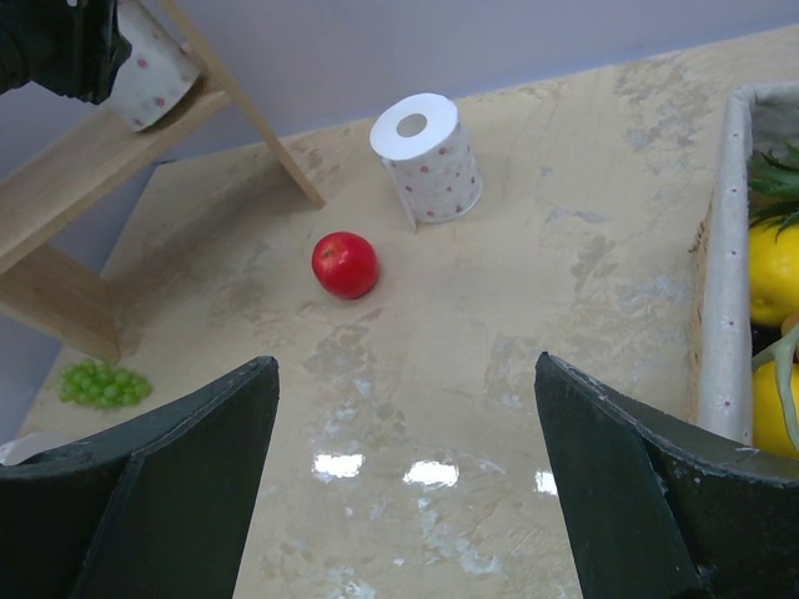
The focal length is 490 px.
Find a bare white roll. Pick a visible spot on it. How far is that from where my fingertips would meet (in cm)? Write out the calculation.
Where the fingertips would meet: at (404, 366), depth: about 14.9 cm
Bare white roll: at (420, 140), depth: about 54.1 cm
Forward = object depth - fingertip depth = 54.1 - 14.9 = 39.2 cm
Right of the fingertips: about 1.3 cm
Down from the fingertips: about -20.2 cm
Total distance = sqrt(forward^2 + right^2 + down^2) = sqrt(39.2^2 + 1.3^2 + (-20.2)^2) = 44.1 cm
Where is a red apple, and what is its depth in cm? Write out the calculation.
Pixel: (345, 265)
Opposite edges: (345, 232), (345, 298)
Apparent span = 298 - 232 = 66 px
Physical span: about 7.8 cm
Depth = focal length * physical span / apparent span = 490 * 7.8 / 66 = 57.9 cm
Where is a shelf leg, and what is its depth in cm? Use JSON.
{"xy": [51, 292], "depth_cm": 67.9}
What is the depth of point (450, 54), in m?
0.696
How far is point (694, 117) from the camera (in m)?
0.565
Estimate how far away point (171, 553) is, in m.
0.083
